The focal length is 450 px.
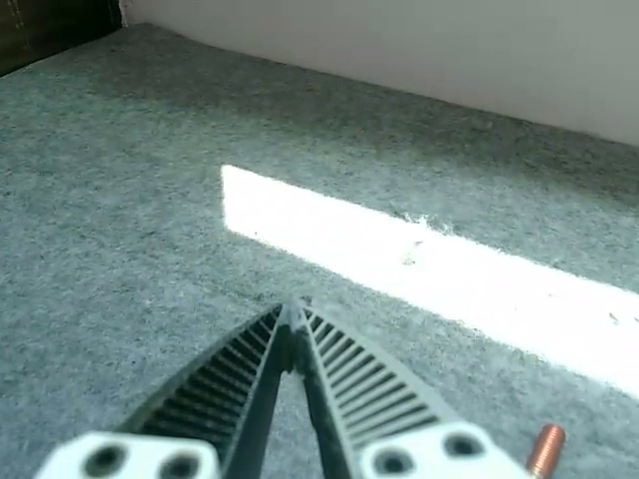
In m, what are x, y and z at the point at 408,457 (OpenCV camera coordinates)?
(0.014, 0.034, 0.070)

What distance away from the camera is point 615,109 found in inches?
15.24

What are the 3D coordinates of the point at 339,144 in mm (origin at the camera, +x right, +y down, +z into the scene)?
(17, -79, 375)

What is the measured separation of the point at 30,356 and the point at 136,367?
0.05 metres

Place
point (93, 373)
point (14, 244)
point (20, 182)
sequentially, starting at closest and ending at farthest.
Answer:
1. point (93, 373)
2. point (14, 244)
3. point (20, 182)

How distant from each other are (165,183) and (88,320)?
121 mm

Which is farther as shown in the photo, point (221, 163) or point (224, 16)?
point (224, 16)

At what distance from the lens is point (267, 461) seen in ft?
0.63

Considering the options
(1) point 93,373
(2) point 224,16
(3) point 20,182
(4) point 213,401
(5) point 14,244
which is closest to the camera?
(4) point 213,401

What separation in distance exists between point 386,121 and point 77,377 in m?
0.31

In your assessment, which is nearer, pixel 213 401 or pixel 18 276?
pixel 213 401

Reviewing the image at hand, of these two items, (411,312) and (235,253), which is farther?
(235,253)

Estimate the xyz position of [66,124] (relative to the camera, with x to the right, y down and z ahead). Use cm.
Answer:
(-21.0, -9.6, 37.6)

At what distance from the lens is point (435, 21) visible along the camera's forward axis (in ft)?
1.33

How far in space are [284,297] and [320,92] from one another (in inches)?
10.14

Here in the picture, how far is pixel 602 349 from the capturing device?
241 millimetres

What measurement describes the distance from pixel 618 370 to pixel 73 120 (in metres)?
0.43

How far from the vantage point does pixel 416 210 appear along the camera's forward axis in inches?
12.49

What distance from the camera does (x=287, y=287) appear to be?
0.26 meters

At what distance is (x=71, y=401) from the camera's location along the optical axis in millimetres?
207

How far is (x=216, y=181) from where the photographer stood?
331mm

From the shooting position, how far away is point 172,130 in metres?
0.38

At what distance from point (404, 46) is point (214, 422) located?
42.1 centimetres
